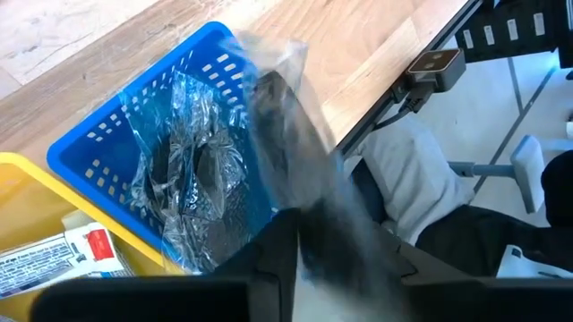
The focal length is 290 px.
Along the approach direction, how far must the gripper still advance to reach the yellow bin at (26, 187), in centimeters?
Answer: 5.7 centimeters.
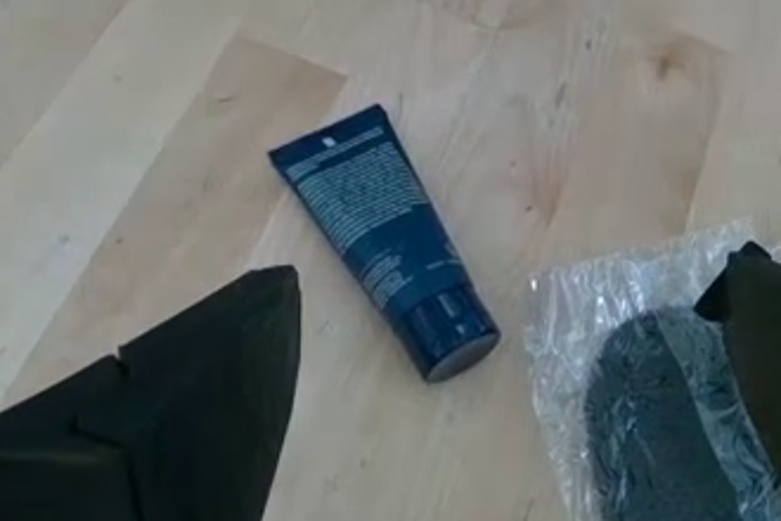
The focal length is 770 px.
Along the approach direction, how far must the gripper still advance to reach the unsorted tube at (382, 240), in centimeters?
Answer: 12.9 centimeters.
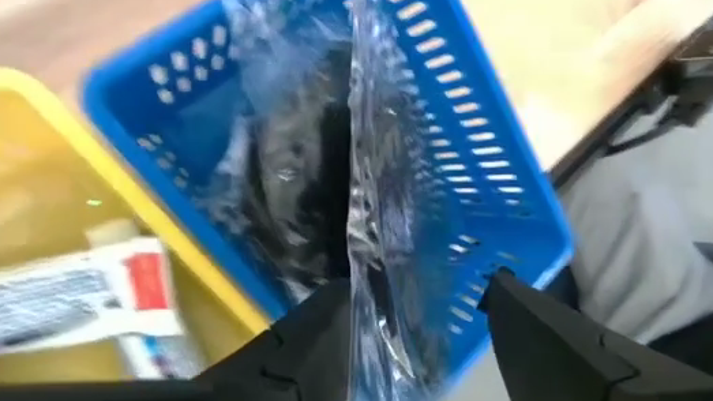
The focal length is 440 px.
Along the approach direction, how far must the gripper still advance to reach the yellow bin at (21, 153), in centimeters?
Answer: 4.4 centimeters.
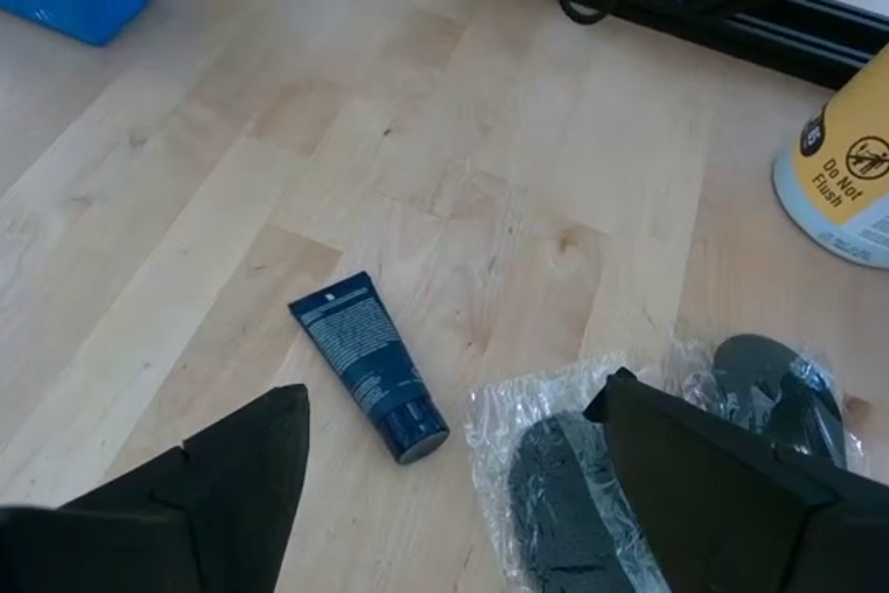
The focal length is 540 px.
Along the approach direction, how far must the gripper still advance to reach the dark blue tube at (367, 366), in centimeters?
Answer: 12.9 centimeters.
